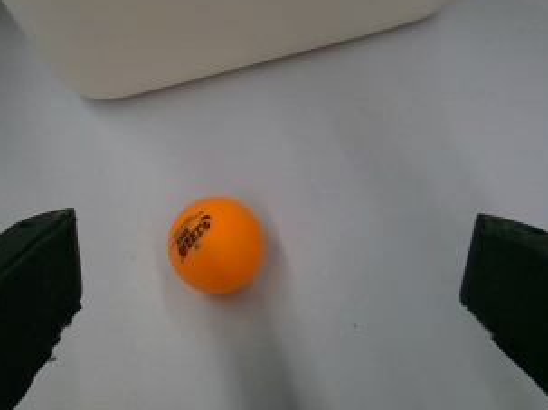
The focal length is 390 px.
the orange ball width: 37 mm
